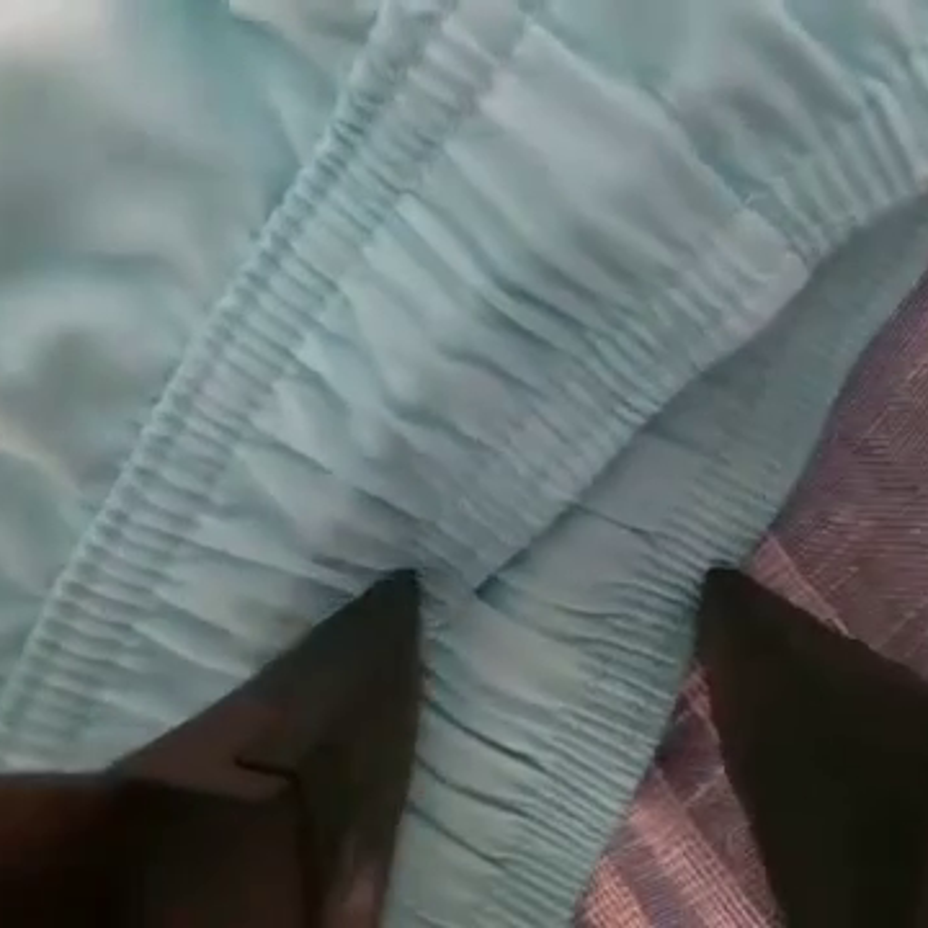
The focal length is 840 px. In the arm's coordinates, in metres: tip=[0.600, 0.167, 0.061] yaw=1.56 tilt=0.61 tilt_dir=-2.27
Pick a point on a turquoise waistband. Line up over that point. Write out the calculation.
Turquoise waistband: at (552, 772)
Going straight down, the gripper lands at: (560, 609)
Offset right in the image ≈ 0.000 m
Offset up in the image ≈ -0.021 m
Image right, in the arm's axes = (cos(yaw), sin(yaw)) = (cos(1.56), sin(1.56)) = (0.011, 1.000)
Image up, in the arm's axes = (-sin(yaw), cos(yaw)) = (-1.000, 0.011)
Move = offset right × image right + offset up × image up = 0.000 × (0.011, 1.000) + (-0.021) × (-1.000, 0.011) = (0.021, 0.000) m
New position = tip + move = (0.600, 0.167) + (0.021, 0.000) = (0.621, 0.167) m
Length of the move = √(0.021² + 0.000²) = 0.021 m
Lined up before the move (within 0.02 m)? 0.021 ≥ 0.02, so no
